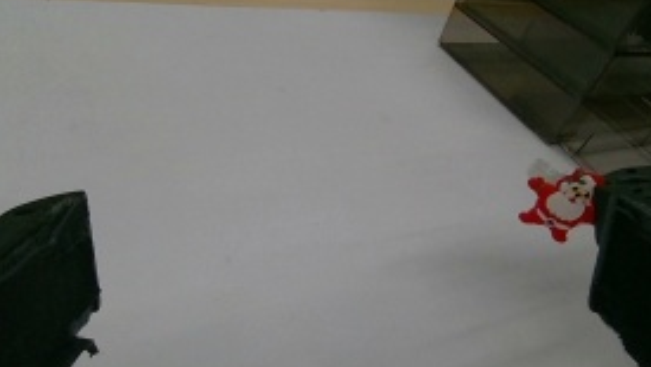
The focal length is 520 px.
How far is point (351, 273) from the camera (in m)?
0.220
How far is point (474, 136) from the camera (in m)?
0.329
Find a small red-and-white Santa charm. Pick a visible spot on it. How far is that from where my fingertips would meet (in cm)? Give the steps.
Where the fingertips would meet: at (356, 215), depth ≈ 11.2 cm
Small red-and-white Santa charm: at (562, 211), depth ≈ 16.6 cm
Forward = object depth − fingertip depth = 16.6 − 11.2 = 5.4 cm
Right of the fingertips ≈ 7.2 cm
Down from the fingertips ≈ 0.0 cm
Distance = √(forward² + right² + down²) = √(5.4² + 7.2² + 0.0²) = 9.0 cm
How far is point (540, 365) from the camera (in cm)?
20.9
